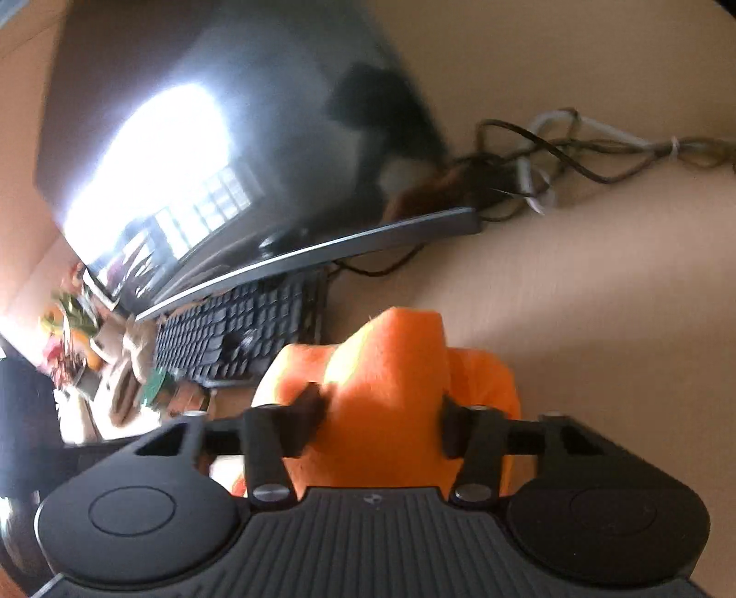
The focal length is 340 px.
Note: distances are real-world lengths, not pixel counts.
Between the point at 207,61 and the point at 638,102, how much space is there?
37.4 centimetres

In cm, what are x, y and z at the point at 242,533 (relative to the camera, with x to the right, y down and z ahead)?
(-2.2, 3.7, 4.7)

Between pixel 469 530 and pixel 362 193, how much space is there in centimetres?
19.9

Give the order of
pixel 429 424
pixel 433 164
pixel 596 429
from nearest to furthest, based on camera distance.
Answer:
pixel 429 424 → pixel 596 429 → pixel 433 164

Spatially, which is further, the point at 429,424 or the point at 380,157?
the point at 380,157

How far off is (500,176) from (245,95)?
0.747ft

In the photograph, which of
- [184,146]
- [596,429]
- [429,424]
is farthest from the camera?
[184,146]

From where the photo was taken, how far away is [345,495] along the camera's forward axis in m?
0.06

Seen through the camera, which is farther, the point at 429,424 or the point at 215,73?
the point at 215,73

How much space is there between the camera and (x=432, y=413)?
0.11 meters

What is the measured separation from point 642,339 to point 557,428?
0.396 ft

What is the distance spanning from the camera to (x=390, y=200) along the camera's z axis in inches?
8.09

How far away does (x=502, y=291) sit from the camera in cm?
22.6

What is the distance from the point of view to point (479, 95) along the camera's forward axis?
0.952 ft

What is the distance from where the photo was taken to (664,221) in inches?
6.90

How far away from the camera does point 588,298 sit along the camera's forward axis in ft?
0.60

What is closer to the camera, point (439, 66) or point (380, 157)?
point (380, 157)

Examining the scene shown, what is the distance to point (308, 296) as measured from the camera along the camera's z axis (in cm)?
29.6

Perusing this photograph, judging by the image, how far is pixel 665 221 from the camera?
0.17m

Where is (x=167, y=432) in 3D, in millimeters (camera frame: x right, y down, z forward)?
(-54, 32, 75)

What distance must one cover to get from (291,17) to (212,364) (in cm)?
30.2

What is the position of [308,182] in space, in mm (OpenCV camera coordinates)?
(-45, -87, 225)

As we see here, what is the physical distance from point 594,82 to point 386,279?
28.4 centimetres
